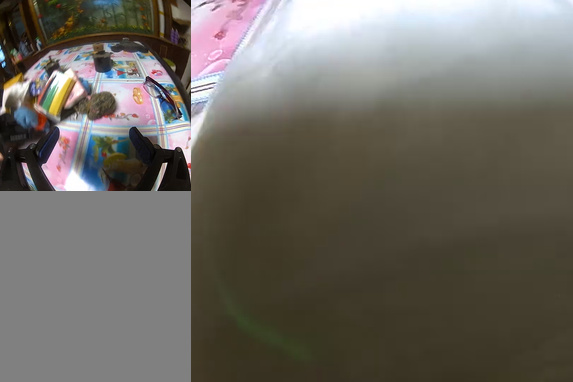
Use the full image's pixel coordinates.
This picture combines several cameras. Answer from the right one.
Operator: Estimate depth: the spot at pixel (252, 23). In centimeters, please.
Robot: The camera is 26.0 cm from the spot at pixel (252, 23).
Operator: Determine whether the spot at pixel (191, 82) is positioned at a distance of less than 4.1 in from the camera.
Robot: No
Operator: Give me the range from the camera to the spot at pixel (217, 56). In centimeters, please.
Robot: That's 24.5 cm.
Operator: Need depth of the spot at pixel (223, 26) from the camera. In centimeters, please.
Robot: The depth is 27.0 cm.
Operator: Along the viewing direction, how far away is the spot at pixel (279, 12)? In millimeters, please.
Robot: I'd estimate 259 mm.
